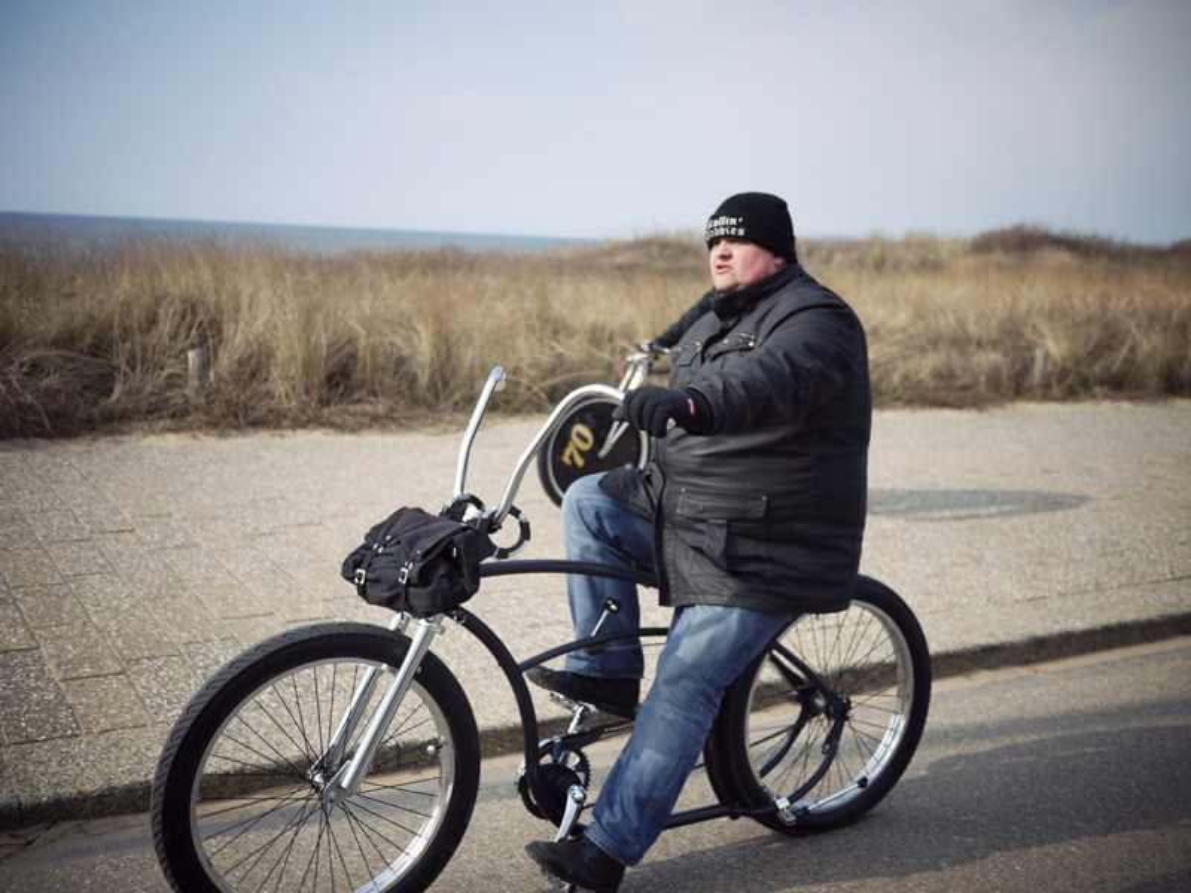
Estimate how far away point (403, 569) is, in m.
2.154
